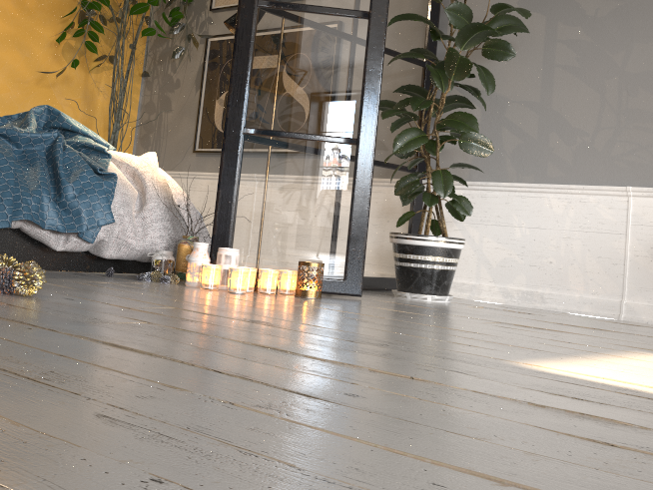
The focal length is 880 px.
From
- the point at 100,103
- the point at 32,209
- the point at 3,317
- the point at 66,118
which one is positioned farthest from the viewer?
the point at 100,103

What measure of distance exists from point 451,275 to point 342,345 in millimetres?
2028

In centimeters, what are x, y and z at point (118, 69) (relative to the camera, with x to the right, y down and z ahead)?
(-138, -116, 585)

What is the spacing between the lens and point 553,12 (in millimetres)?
4239

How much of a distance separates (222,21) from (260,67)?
2.42 meters

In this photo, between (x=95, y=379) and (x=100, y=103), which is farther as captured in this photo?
(x=100, y=103)

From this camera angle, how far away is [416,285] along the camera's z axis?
4.02m

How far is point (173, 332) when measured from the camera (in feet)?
6.84

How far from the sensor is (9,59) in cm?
578

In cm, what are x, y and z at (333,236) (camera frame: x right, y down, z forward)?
(3, -4, 374)

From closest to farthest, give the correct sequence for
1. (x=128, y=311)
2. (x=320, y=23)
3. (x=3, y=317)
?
(x=3, y=317)
(x=128, y=311)
(x=320, y=23)

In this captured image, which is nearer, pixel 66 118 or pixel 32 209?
pixel 32 209

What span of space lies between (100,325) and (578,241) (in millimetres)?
2647

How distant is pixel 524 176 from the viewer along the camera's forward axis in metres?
4.31

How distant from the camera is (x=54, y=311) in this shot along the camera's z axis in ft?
7.58

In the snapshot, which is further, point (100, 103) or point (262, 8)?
point (100, 103)

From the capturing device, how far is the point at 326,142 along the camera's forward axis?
12.3 feet

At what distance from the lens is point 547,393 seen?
166 cm

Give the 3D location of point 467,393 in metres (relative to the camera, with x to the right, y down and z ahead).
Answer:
(0.25, 0.26, 1.57)

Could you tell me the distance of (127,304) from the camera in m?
2.66

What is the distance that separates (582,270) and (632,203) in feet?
1.30

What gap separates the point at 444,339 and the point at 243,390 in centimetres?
110

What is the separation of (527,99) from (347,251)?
1.32 metres
